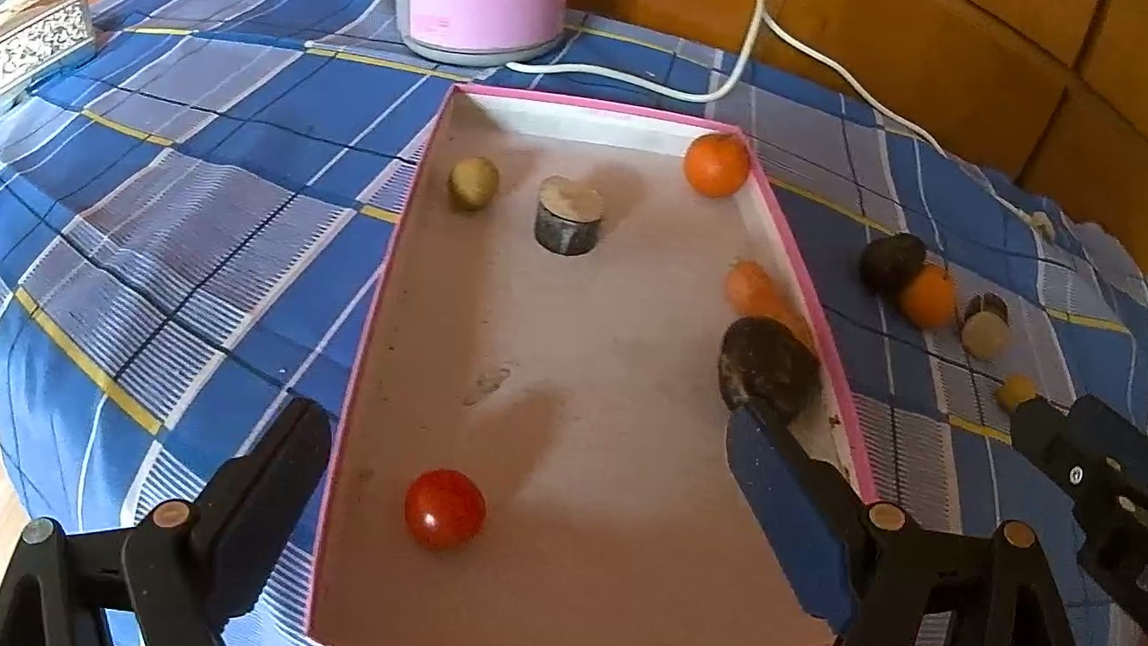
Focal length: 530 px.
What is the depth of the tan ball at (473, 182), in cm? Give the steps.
Physical span ≈ 2.7 cm
Edges: (473, 157), (473, 211)
Span in pixels = 211 − 157 = 54 px
Depth = focal length × physical span / span in pixels = 530 × 2.7 / 54 = 26.5 cm
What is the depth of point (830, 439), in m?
0.180
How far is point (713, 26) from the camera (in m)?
0.491
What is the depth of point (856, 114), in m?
0.423
